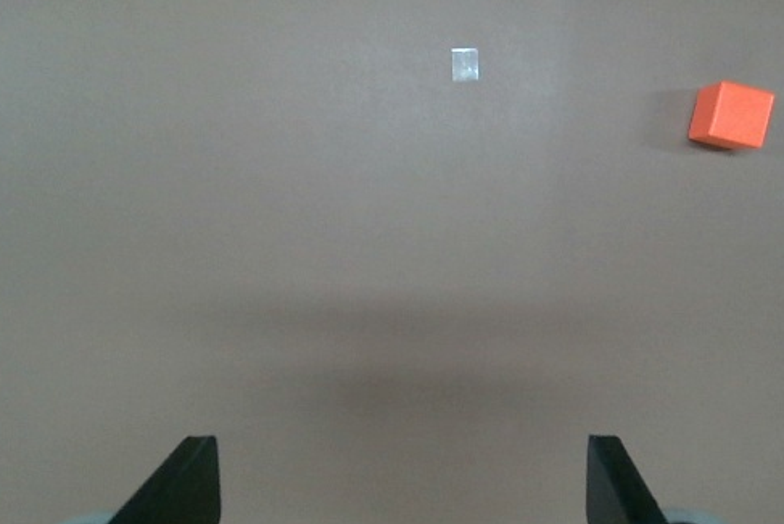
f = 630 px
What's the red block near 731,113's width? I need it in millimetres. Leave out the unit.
62
